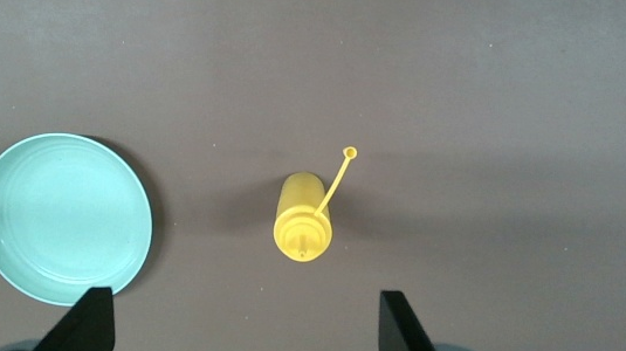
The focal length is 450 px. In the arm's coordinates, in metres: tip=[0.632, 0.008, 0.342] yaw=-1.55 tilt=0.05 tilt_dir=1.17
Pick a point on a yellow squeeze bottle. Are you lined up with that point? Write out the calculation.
Yellow squeeze bottle: pixel (302, 221)
Spot straight below the gripper: (282, 160)
Error right in the picture ≈ 0.020 m
Error up in the picture ≈ -0.027 m
Picture right, in the arm's axes = (cos(yaw), sin(yaw)) = (cos(-1.55), sin(-1.55)) = (0.021, -1.000)
Picture up, in the arm's axes = (-sin(yaw), cos(yaw)) = (1.000, 0.021)
Move = error right × picture right + error up × picture up = 0.020 × (0.021, -1.000) + (-0.027) × (1.000, 0.021) = (-0.027, -0.021) m
Goal = tip + move = (0.632, 0.008) + (-0.027, -0.021) = (0.605, -0.013) m
Length of the move = √((-0.027)² + (-0.021)²) = 0.034 m
Lined up (within 0.02 m)? 0.034 ≥ 0.02, so no
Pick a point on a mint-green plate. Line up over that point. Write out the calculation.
Mint-green plate: pixel (64, 215)
Spot straight below the gripper: (282, 160)
Error right in the picture ≈ -0.252 m
Error up in the picture ≈ -0.063 m
Picture right, in the arm's axes = (cos(yaw), sin(yaw)) = (cos(-1.55), sin(-1.55)) = (0.021, -1.000)
Picture up, in the arm's axes = (-sin(yaw), cos(yaw)) = (1.000, 0.021)
Move = error right × picture right + error up × picture up = -0.252 × (0.021, -1.000) + (-0.063) × (1.000, 0.021) = (-0.068, 0.251) m
Goal = tip + move = (0.632, 0.008) + (-0.068, 0.251) = (0.564, 0.259) m
Length of the move = √((-0.068)² + 0.251²) = 0.260 m
Lined up already (within 0.02 m)? 0.260 ≥ 0.02, so no
